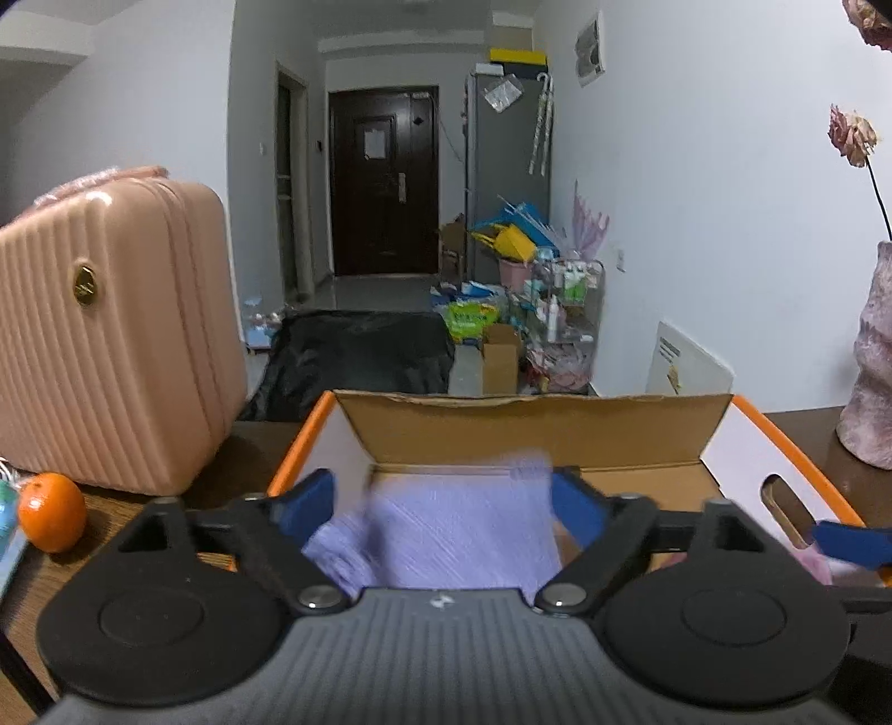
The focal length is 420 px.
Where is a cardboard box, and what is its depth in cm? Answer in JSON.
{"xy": [503, 346], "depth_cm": 193.7}
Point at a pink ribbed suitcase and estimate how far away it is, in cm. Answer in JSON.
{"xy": [122, 358], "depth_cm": 20.3}
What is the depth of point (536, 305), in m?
2.038
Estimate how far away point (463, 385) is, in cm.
207.9
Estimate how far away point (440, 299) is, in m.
2.985
